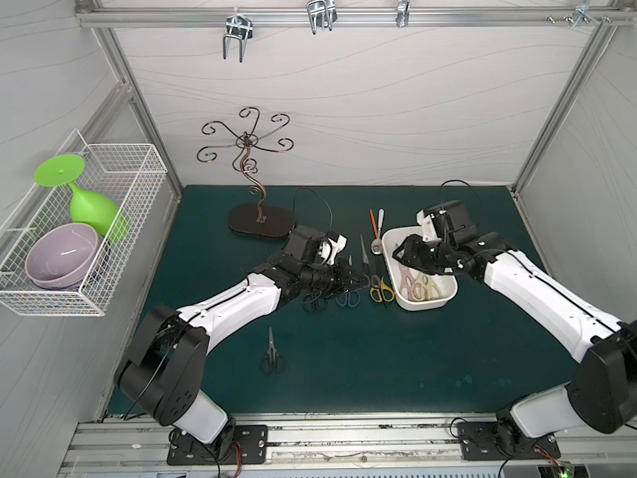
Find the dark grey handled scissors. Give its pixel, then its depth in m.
(274, 361), 0.865 m
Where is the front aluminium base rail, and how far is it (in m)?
(107, 447), 0.770 m
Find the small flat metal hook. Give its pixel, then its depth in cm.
(403, 12), 80.0 cm
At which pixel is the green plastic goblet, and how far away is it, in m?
(61, 170), 0.595 m
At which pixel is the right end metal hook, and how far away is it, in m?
(582, 12), 0.775 m
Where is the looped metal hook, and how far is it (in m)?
(321, 12), 0.778 m
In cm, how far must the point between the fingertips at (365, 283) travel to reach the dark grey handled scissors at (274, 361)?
29.2
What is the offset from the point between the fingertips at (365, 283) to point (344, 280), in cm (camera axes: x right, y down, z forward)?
-5.1, -2.3, -9.1
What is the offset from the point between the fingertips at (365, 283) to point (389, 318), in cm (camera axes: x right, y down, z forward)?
7.4, 11.3, 11.6
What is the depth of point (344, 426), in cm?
78.9
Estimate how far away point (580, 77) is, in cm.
93.5
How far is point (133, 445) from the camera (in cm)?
76.6
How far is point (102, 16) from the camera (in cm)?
80.4
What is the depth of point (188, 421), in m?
0.543
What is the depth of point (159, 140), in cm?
109.3
